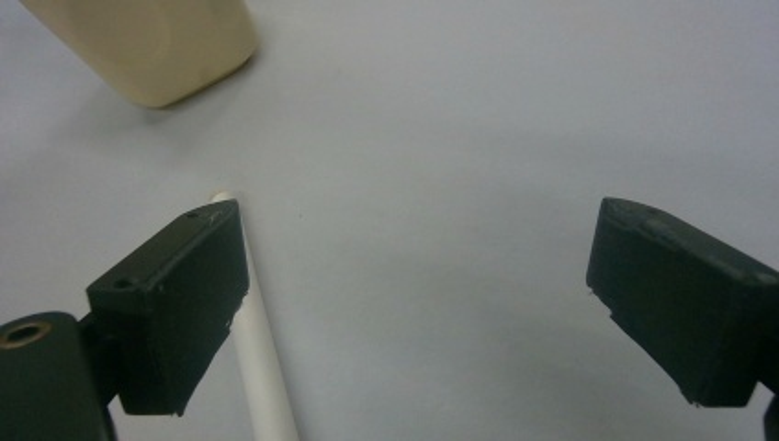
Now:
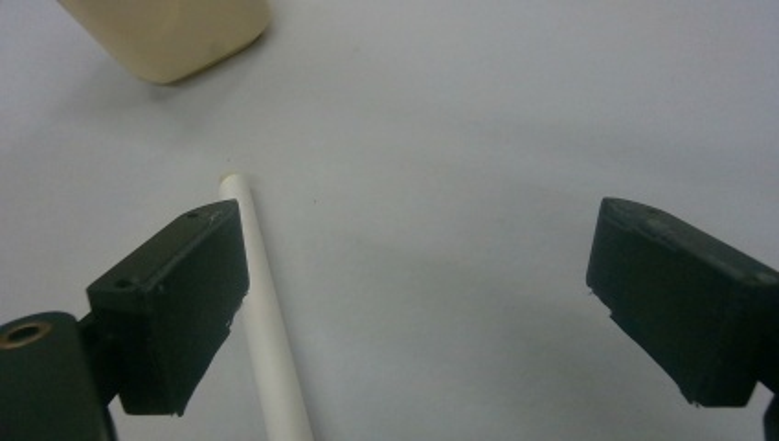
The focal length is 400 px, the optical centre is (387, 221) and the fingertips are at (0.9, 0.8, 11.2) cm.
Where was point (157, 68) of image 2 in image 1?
[149, 93]
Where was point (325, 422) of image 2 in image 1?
[311, 424]
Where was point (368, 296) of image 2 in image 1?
[354, 303]
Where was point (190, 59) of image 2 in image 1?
[181, 84]
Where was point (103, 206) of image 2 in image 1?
[99, 225]
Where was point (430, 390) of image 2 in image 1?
[416, 391]
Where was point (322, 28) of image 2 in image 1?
[307, 51]
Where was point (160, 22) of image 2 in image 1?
[152, 51]
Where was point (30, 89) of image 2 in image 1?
[29, 115]
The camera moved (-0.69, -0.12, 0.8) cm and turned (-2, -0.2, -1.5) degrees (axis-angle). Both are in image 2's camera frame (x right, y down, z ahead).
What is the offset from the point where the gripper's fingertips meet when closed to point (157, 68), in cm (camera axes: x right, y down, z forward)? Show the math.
Match in image 1: (149, 93)
Lens distortion: small
Corrected for the turn = (149, 93) rotated by (2, 0.2, 1.5) degrees = (152, 71)
Disparity in x = 152 - 157 = -5 px, too small to triangulate
Depth ≈ 19.4 cm
Right of the camera ≈ -11.3 cm
Down from the camera ≈ -7.5 cm
From the fingertips = (right, down, depth) - fingertips = (-11.3, -7.5, 19.4) - (0.9, 0.8, 11.2) = (-12.2, -8.3, 8.2) cm
Is that point where the fingertips would close? no
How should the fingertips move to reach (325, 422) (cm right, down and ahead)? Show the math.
Match in image 1: (311, 424)
Lens distortion: small
Corrected for the turn = (311, 424) rotated by (2, 0.2, 1.5) degrees = (309, 405)
Disparity in y = 405 - 422 = -17 px
Pixels from centre = 405 - 221 = 184 px
Depth = (focal length × move down - pixels from centre × move ahead) / disparity = (400 × (-0.12) - 184 × 0.8) / (-17) = (-48 - 147.2) / (-17) = -195.2 / (-17) = 11.5 cm
Right of the camera = (x - centre x) × depth / focal length = (325 - 387) × 11.5 / 400 = -1.8 cm
Down from the camera = (y - centre y) × depth / focal length = (422 - 221) × 11.5 / 400 = 5.8 cm
From the fingertips = (right, down, depth) - fingertips = (-1.8, 5.8, 11.5) - (0.9, 0.8, 11.2) = (-2.7, 5.0, 0.3) cm
Is that point where the fingertips would close? no
